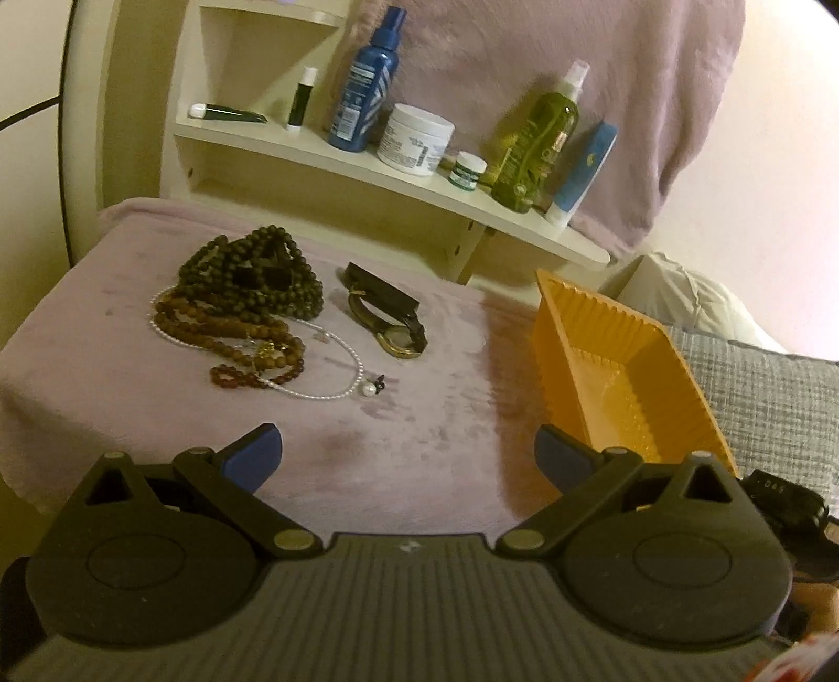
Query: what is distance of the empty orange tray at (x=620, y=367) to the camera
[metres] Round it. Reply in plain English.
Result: From where the picture was taken, the empty orange tray at (x=620, y=367) is about 0.43 metres away.
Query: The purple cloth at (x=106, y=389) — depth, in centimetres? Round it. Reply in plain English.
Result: The camera sees the purple cloth at (x=106, y=389) at a depth of 19 centimetres.
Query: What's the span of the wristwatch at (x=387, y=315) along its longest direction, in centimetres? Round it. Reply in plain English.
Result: Based on the photo, the length of the wristwatch at (x=387, y=315) is estimated at 8 centimetres.
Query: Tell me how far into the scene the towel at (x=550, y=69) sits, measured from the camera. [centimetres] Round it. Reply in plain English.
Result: The towel at (x=550, y=69) appears at a camera distance of 31 centimetres.
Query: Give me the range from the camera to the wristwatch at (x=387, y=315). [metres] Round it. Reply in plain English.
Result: The z-distance from the camera to the wristwatch at (x=387, y=315) is 0.34 metres.
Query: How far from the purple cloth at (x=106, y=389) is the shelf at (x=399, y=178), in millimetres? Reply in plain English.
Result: The distance separating the shelf at (x=399, y=178) and the purple cloth at (x=106, y=389) is roughly 293 millimetres.
